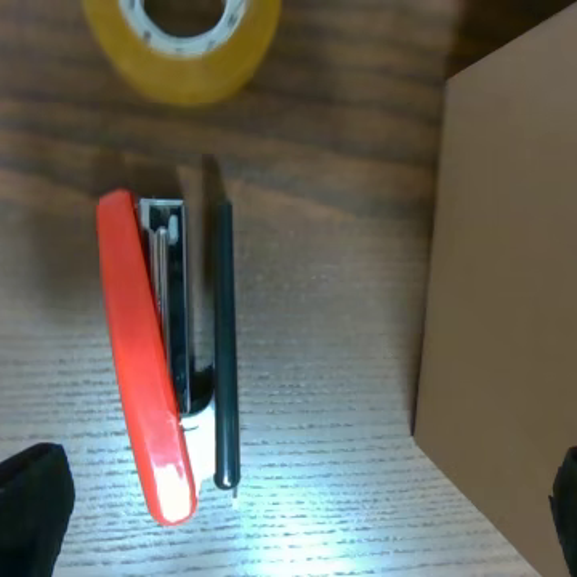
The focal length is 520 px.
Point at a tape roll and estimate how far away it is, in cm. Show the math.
Pixel: (188, 71)
Opposite edges: (104, 52), (265, 52)
Apparent size = 265 - 104 = 161 px
Real size ~ 4.9 cm
Distance from the camera = focal length * real size / apparent size = 520 * 4.9 / 161 = 15.8 cm
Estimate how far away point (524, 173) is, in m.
0.139
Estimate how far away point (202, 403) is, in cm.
17.2
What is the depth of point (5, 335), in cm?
16.5
